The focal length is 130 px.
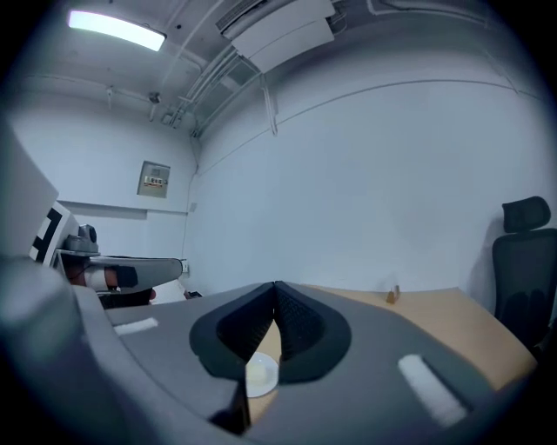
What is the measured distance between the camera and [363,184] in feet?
2.107

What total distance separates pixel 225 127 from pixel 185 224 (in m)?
1.478

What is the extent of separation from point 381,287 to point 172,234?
2264mm

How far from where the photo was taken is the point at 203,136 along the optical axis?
5.917ft

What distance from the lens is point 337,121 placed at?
0.726 metres

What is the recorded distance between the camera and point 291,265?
84.9 cm

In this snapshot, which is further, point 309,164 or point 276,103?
point 276,103

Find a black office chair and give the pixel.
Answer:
[521, 261]

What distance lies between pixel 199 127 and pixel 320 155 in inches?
80.68

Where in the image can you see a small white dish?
(259,372)

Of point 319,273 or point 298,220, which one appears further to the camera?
point 298,220

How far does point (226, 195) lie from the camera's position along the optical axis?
1.315 m

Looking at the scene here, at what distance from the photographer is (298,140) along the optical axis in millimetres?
887

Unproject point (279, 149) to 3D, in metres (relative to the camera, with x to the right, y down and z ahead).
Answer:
(0.011, -0.563, 0.975)

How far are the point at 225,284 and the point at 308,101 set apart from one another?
1862 mm

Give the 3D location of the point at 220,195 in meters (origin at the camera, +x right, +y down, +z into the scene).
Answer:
(-0.640, -0.274, 1.380)

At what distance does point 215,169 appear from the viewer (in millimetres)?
1511

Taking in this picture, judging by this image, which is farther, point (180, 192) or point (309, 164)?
point (180, 192)

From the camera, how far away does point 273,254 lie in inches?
36.90
